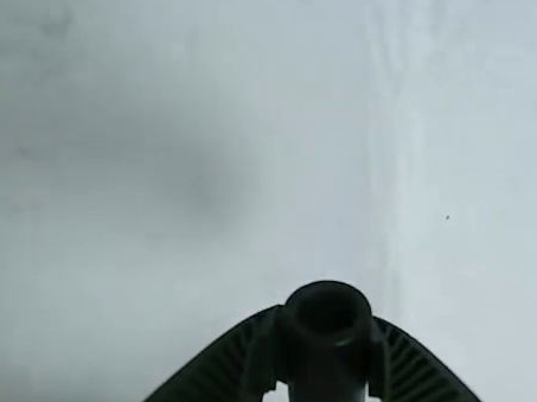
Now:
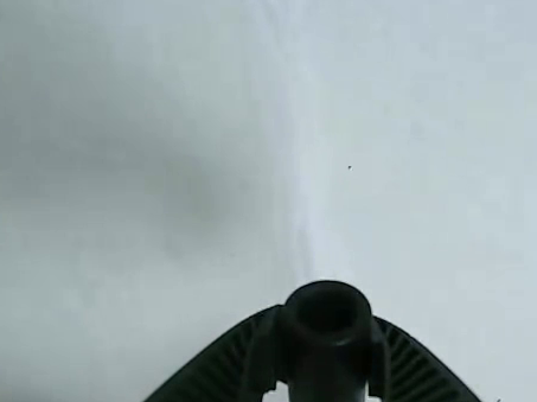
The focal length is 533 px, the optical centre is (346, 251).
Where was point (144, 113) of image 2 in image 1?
[263, 154]
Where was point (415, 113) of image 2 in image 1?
[515, 170]
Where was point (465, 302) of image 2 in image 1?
out of view
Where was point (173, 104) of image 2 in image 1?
[291, 148]
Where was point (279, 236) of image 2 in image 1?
[373, 274]
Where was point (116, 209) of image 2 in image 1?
[227, 239]
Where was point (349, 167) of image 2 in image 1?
[447, 217]
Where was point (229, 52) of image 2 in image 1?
[349, 104]
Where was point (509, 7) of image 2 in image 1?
out of view
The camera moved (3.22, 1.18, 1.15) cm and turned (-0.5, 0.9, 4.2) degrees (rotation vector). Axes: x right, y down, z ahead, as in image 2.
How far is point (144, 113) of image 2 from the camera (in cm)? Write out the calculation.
In image 1: (263, 154)
Lens distortion: small
Corrected for the turn = (263, 154) rotated by (0.5, -0.9, -4.2) degrees = (247, 156)
Parallax in x = 247 − 144 = 103 px
Pixels from centre = 247 − 346 = -99 px
Depth = (focal length × move right − pixels from centre × move ahead) / parallax = (533 × 3.22 − (-99) × 1.15) / 103 = (1716.26 − (-113.85)) / 103 = 1830.11 / 103 = 17.8 cm
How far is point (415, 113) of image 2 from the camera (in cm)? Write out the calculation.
In image 1: (515, 170)
Lens distortion: small
Corrected for the turn = (515, 170) rotated by (0.5, -0.9, -4.2) degrees = (500, 154)
Parallax in x = 500 − 415 = 85 px
Pixels from centre = 500 − 346 = 154 px
Depth = (focal length × move right − pixels from centre × move ahead) / parallax = (533 × 3.22 − 154 × 1.15) / 85 = (1716.26 − 177.1) / 85 = 1539.16 / 85 = 18.1 cm
